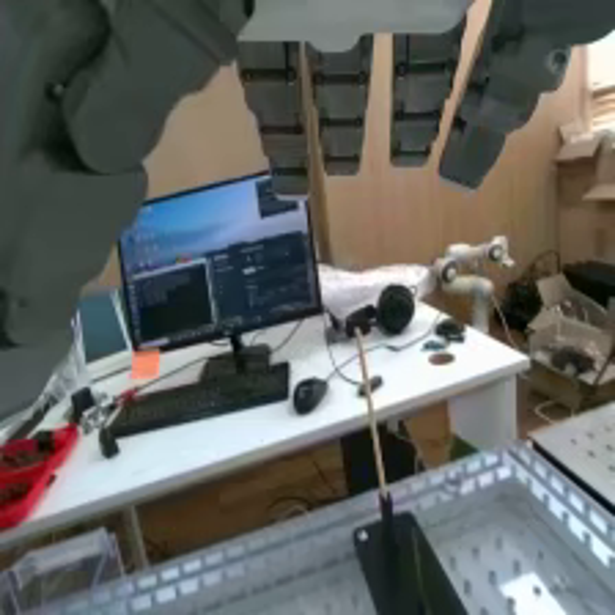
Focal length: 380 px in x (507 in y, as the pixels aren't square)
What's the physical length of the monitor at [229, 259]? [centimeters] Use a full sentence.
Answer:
In real life, the monitor at [229, 259] is about 53.1 cm long.
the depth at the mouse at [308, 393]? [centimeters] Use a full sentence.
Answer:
From the viewpoint of this photo, the mouse at [308, 393] is 80.8 cm away.
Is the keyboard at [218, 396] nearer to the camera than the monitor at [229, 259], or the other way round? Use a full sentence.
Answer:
Of the monitor at [229, 259] and the keyboard at [218, 396], nearest the camera position is the keyboard.
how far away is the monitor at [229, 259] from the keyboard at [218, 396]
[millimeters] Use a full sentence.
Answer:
Measured in 3D, the distance from the keyboard at [218, 396] to the monitor at [229, 259] is 299 mm.
